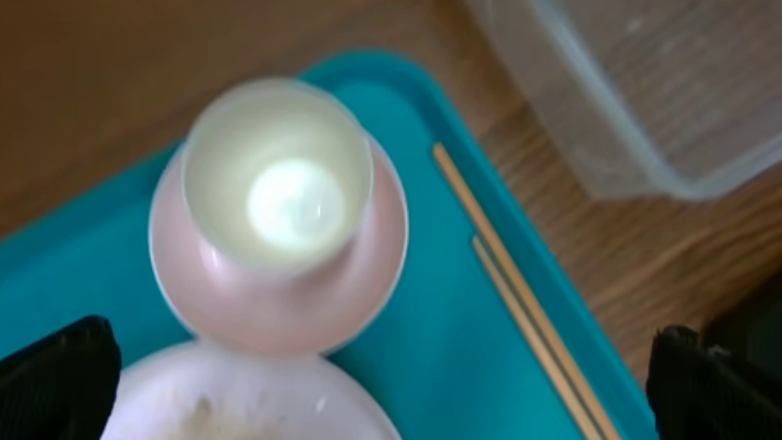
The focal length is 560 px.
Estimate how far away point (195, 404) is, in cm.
27.6
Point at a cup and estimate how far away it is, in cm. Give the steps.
Location: (276, 151)
Opposite edges: (268, 272), (287, 79)
Size in the image = sqrt((287 - 268)**2 + (272 - 79)**2) = 194 px
Real size ~ 7.8 cm
Distance = focal length * real size / size in the image = 560 * 7.8 / 194 = 22.5 cm
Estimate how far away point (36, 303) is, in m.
0.291
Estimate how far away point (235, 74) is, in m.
0.326
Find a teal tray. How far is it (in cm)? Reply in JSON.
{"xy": [444, 362], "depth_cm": 29.4}
